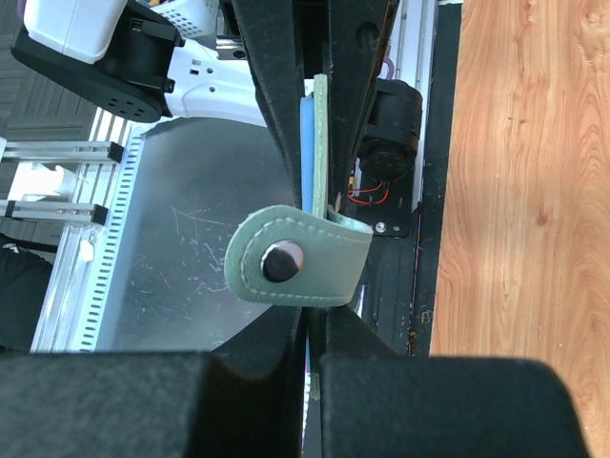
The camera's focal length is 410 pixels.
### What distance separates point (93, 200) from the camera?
About 71.5 cm

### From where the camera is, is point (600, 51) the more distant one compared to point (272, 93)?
Yes

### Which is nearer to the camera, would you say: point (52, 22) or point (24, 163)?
Point (52, 22)

